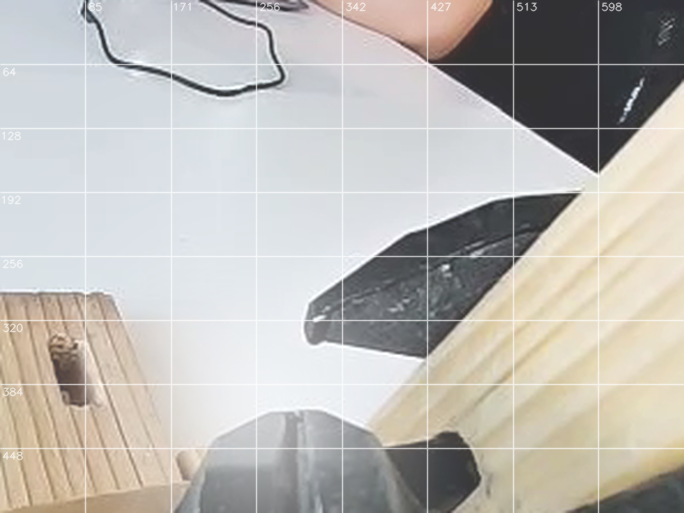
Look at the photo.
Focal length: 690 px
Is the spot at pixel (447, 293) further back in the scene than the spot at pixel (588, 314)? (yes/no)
yes
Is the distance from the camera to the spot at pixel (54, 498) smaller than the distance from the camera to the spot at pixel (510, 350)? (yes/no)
no
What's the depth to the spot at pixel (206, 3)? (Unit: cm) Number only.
74.6
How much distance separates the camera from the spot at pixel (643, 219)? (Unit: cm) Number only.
9.7
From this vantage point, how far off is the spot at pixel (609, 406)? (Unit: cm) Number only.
9.6
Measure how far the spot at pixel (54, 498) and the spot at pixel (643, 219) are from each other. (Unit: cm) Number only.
16.2
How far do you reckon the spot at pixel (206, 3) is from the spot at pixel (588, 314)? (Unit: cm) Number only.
71.5
